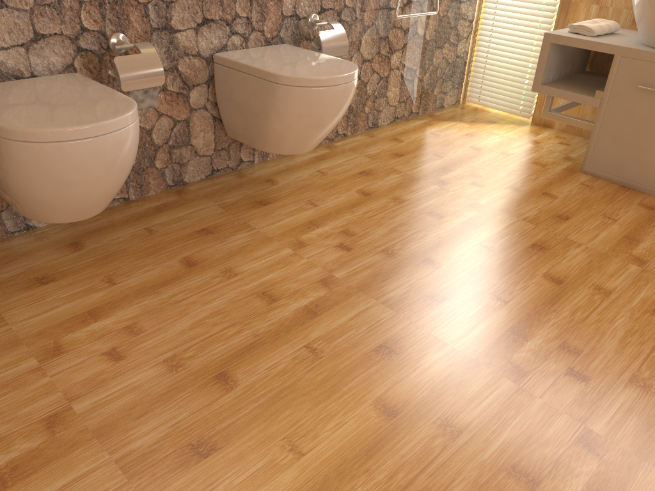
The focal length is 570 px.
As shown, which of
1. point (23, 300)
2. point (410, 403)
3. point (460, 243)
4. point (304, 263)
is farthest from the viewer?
point (460, 243)

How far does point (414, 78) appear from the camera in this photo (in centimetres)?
307

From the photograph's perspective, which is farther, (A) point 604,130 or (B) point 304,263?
(A) point 604,130

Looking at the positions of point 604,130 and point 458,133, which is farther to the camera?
point 458,133

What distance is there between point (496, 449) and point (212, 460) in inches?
24.0

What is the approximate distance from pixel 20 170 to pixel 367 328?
0.98 m

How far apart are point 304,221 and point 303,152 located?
0.95ft

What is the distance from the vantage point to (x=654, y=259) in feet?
6.50

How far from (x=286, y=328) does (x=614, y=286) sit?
1068mm

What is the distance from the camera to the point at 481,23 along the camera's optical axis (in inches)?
129

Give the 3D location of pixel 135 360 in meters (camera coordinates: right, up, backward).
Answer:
(-0.48, -0.29, -1.42)

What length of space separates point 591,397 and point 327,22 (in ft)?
5.80

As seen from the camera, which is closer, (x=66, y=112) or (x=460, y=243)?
(x=66, y=112)

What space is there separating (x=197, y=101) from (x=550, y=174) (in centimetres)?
160

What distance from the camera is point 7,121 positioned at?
1.39m

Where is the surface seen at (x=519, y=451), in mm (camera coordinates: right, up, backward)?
(416, -447, -1233)

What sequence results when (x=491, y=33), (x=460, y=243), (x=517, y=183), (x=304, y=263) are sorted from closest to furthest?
(x=304, y=263), (x=460, y=243), (x=517, y=183), (x=491, y=33)

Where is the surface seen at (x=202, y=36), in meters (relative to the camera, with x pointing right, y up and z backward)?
(-0.46, 0.77, -2.08)

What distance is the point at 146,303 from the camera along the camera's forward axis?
1.62 metres

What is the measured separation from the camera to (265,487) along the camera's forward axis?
1.12 meters

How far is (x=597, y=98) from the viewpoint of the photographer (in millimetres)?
2489

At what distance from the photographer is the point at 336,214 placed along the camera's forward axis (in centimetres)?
216

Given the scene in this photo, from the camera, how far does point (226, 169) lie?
7.88 ft
